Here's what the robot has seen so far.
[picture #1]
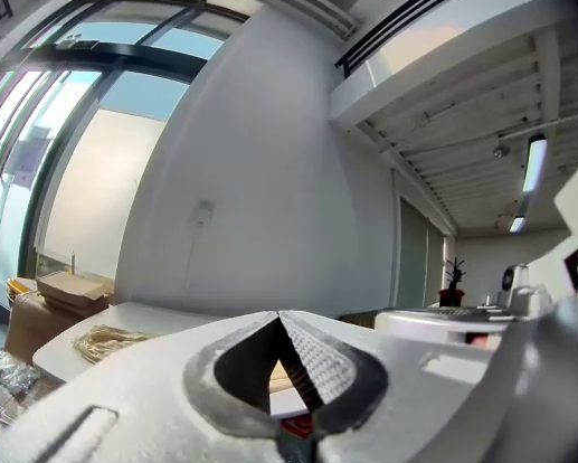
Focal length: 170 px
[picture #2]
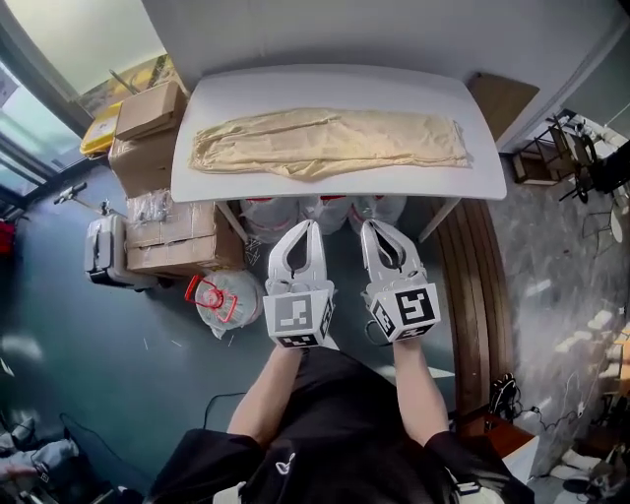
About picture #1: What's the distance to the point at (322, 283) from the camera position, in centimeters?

117.1 centimetres

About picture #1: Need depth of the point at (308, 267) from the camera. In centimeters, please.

112.0 centimetres

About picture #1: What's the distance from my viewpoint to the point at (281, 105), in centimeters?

114.3 centimetres

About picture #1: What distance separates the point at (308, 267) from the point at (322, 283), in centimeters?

17.7 centimetres

